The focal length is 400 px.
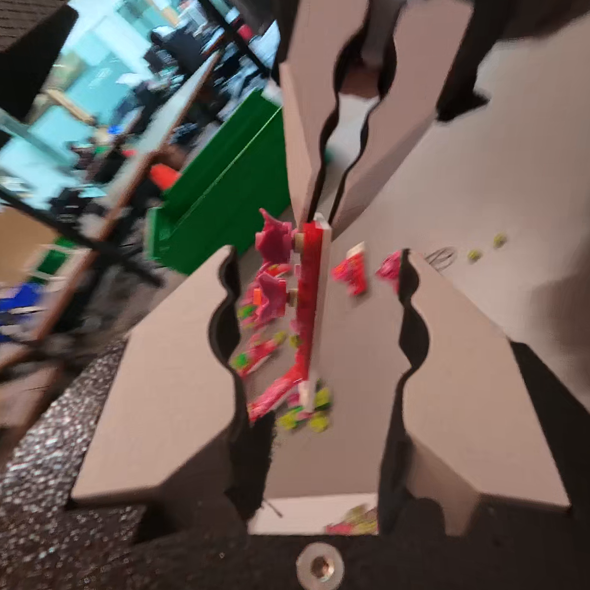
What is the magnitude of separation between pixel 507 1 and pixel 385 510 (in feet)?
0.855

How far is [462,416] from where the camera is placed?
7.3 centimetres

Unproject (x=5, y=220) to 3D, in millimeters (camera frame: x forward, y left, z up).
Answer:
(1716, 1186, 312)

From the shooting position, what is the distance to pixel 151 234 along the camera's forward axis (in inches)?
24.74

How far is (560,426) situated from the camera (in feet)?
0.229

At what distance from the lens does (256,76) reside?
4258 millimetres

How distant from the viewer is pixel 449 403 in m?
0.075

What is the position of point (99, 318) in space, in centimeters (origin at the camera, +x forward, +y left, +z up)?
(425.3, 200.3, -24.0)

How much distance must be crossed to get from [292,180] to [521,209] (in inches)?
8.57

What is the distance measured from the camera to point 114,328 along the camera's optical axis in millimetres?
3750

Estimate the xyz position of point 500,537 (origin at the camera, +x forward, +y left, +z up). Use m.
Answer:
(0.056, -0.030, -0.035)

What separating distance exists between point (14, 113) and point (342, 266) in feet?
2.024

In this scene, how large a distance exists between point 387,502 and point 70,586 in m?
0.228

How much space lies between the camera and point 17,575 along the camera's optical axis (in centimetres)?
5.5

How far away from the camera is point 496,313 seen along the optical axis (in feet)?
0.860

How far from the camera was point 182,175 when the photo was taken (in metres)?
0.704
